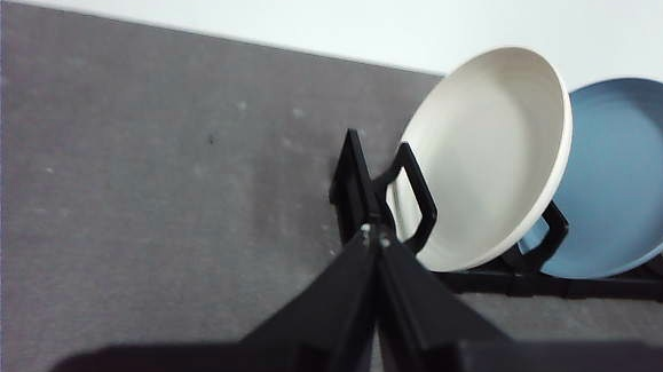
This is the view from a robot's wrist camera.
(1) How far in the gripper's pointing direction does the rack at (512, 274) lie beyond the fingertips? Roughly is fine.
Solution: 0.27 m
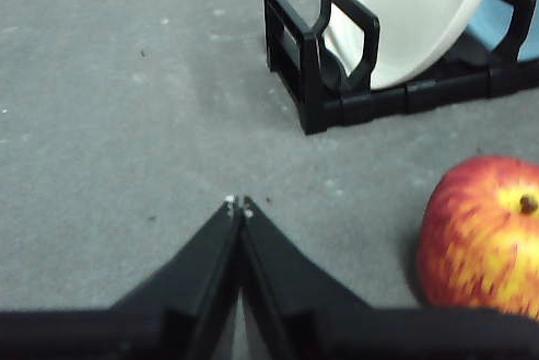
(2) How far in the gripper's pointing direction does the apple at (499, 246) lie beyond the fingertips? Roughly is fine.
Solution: 0.05 m
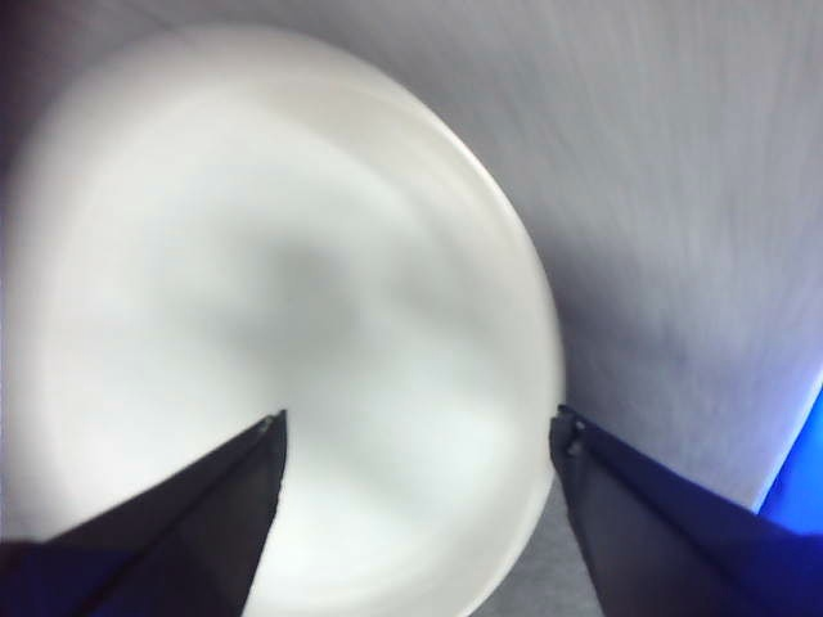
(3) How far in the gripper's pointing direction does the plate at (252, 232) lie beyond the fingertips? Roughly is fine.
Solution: 0.09 m
